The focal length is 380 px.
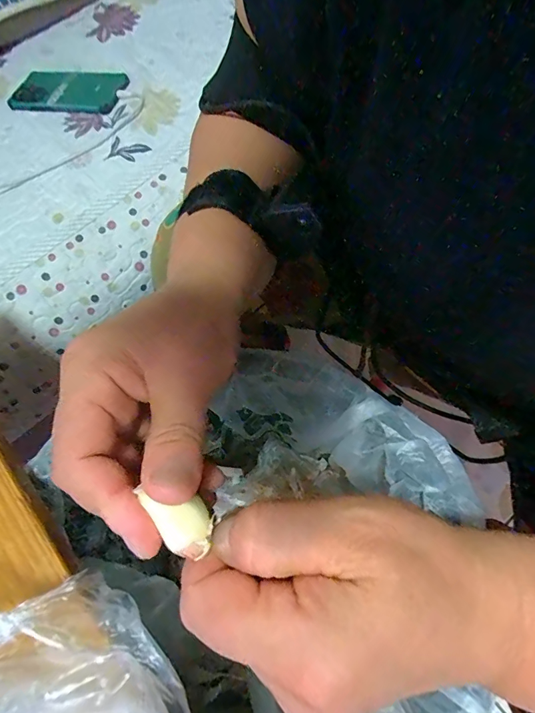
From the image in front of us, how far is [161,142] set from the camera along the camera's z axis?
1.522 feet

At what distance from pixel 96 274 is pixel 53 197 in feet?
0.353

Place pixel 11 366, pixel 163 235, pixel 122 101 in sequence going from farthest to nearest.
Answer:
pixel 122 101, pixel 11 366, pixel 163 235

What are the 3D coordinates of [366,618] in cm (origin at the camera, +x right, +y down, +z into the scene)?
(2.8, 7.4, 10.8)

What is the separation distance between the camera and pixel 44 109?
1.688 ft

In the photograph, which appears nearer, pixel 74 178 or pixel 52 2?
pixel 74 178

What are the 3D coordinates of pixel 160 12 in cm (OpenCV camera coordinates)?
(-16.5, -53.0, 58.5)

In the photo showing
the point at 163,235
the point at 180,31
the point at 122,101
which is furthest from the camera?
the point at 180,31

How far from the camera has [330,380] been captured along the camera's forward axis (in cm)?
22.3

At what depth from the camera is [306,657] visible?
0.342 ft

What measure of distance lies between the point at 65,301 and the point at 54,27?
482mm

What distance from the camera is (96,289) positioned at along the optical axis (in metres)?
0.430

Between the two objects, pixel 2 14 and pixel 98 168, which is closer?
pixel 98 168

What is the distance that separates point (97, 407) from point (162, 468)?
0.033 metres

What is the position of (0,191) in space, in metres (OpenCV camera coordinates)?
(-0.315, -0.195, 0.449)

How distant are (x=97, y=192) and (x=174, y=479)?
0.422 m

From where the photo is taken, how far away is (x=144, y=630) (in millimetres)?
158

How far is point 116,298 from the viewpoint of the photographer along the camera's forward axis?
0.444 meters

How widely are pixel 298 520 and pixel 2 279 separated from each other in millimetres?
428

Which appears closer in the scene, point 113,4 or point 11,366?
point 11,366

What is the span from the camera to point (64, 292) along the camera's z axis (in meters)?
0.421

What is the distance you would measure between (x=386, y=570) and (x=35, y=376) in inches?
17.48

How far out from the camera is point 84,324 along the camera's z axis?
0.438 m
